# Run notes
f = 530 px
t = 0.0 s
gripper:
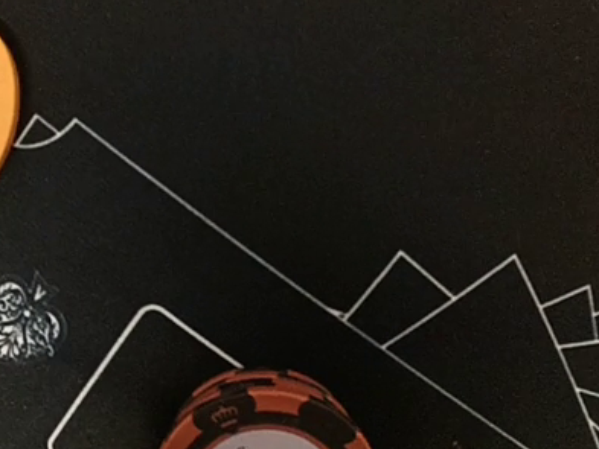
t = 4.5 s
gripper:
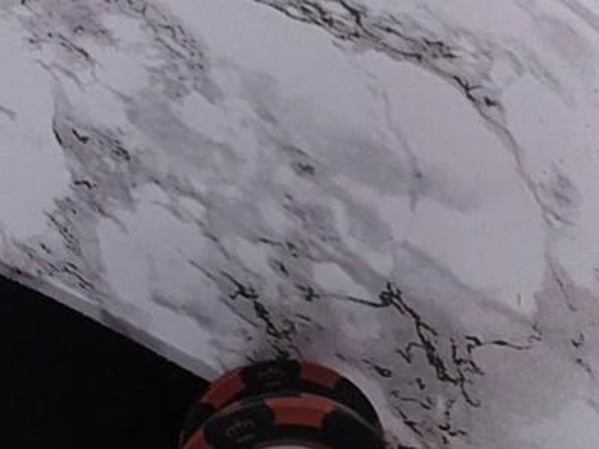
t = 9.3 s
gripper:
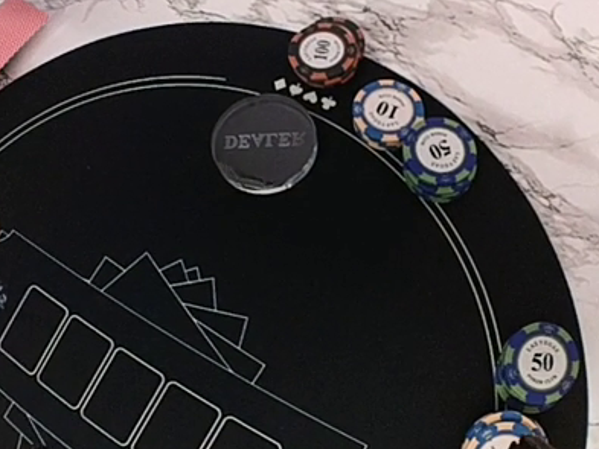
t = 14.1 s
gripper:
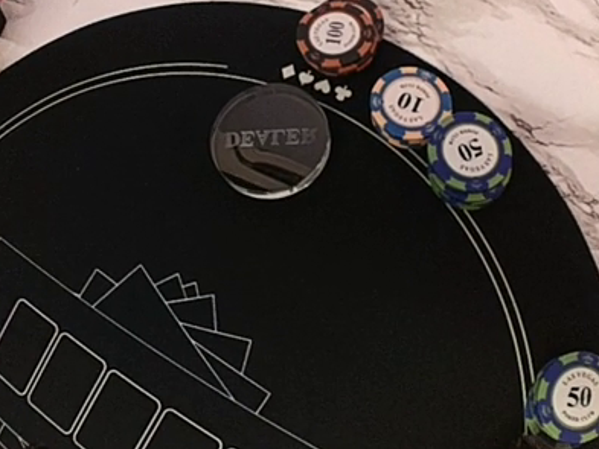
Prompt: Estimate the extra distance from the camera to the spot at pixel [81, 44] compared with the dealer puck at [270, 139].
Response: 47 mm.

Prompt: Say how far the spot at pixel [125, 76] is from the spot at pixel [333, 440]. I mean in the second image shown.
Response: 96 mm.

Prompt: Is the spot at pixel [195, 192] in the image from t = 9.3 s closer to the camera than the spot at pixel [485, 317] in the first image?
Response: No.

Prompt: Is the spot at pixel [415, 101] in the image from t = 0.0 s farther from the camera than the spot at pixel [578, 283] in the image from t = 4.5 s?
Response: No.

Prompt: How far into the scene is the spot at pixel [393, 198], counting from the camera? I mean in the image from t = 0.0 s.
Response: 105 mm.

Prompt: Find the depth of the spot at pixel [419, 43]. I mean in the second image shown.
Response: 145 mm.

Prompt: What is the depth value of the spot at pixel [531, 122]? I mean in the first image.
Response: 106 mm.

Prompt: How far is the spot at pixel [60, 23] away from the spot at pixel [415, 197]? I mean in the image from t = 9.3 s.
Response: 295 mm.

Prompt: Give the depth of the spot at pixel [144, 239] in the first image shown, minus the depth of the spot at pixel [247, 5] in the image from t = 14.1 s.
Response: -191 mm.

